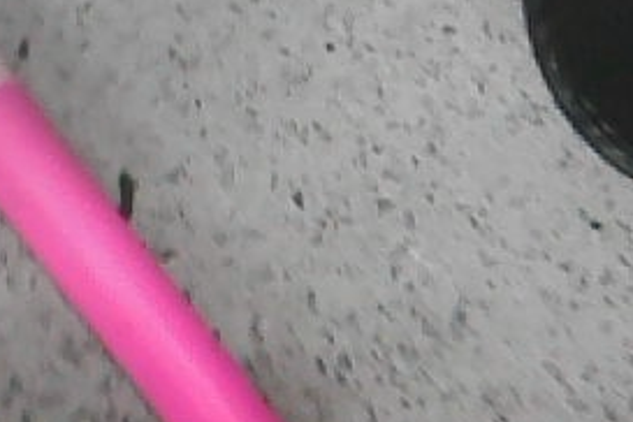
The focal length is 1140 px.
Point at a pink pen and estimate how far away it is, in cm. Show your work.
Position in the image: (3, 137)
Edge pixels: (53, 276), (124, 220)
Size in the image = sqrt((124 - 53)^2 + (276 - 220)^2) = 90 px
True size ≈ 1.5 cm
Distance from the camera = focal length * true size / size in the image = 1140 * 1.5 / 90 = 19.0 cm
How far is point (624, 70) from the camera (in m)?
0.218
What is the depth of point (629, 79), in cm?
21.9
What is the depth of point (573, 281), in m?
0.228
